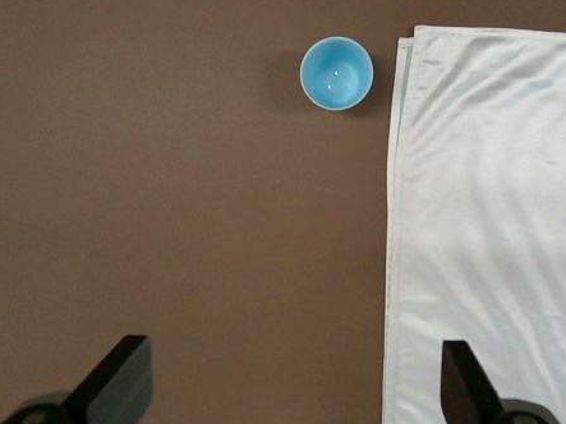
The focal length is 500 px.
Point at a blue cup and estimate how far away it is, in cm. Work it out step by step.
Position in the image: (337, 67)
Edges: (336, 37), (336, 110)
Size in pixels = 110 - 37 = 73 px
Real size ≈ 8.6 cm
Depth = focal length * real size / size in pixels = 500 * 8.6 / 73 = 58.9 cm
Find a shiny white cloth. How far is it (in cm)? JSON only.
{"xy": [561, 162], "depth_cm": 60.1}
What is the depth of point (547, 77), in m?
0.59
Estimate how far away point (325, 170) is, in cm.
61.3
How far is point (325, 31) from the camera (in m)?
0.60
